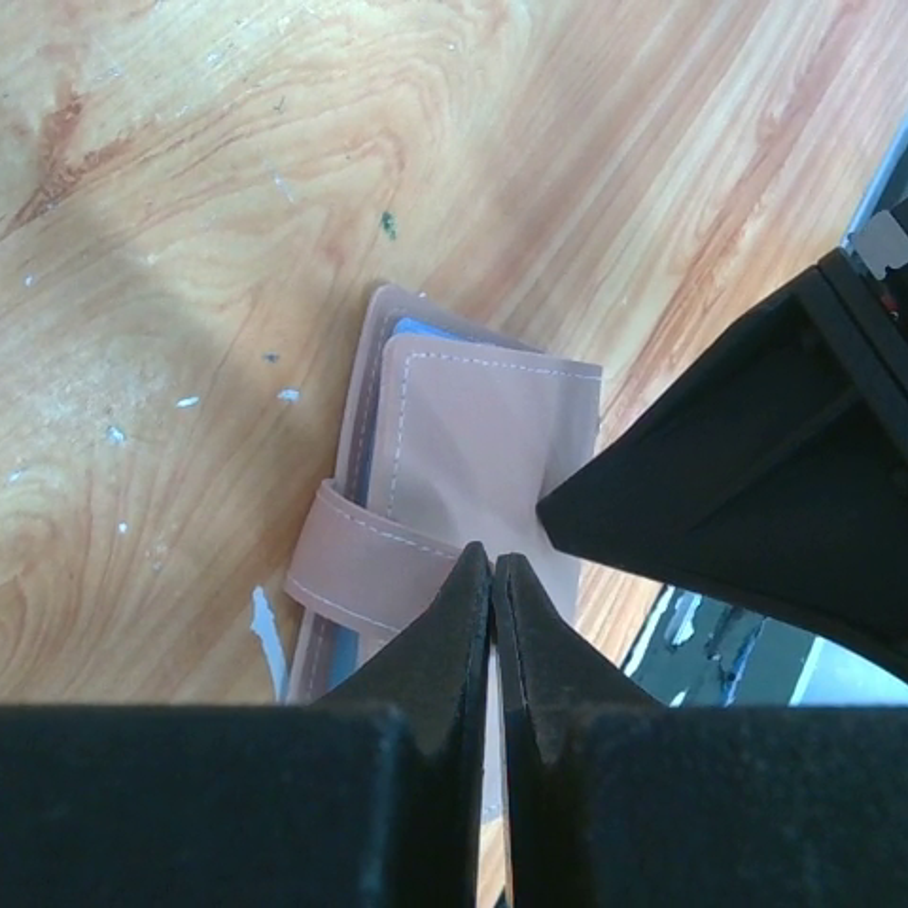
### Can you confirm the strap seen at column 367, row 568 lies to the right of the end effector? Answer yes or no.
no

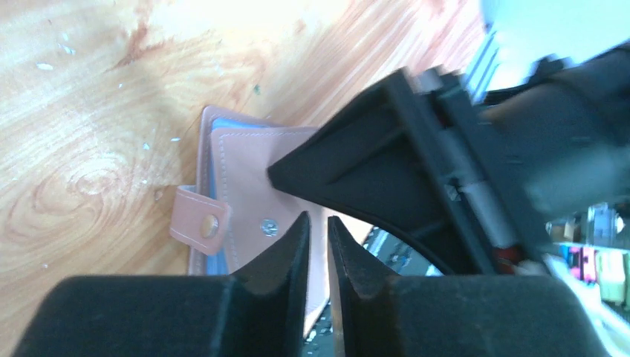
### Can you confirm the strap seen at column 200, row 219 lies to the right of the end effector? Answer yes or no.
no

